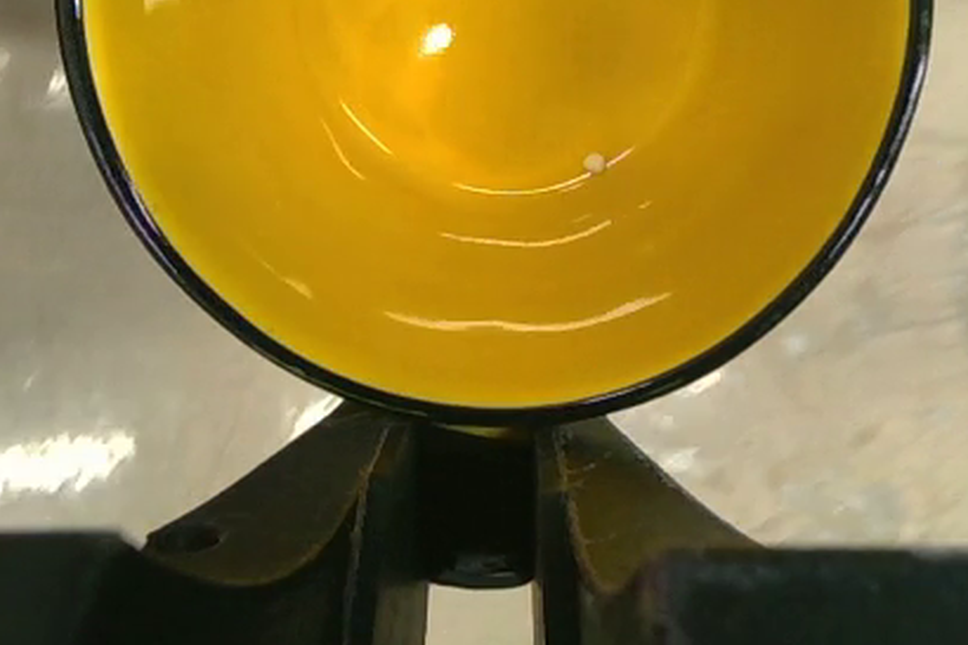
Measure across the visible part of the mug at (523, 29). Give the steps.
True size ≈ 9.3 cm
Edges: (60, 29), (929, 29)
Size in the image = 929 - 60 = 869 px
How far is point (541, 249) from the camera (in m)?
0.12
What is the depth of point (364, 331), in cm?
10.8
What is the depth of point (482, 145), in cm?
13.4
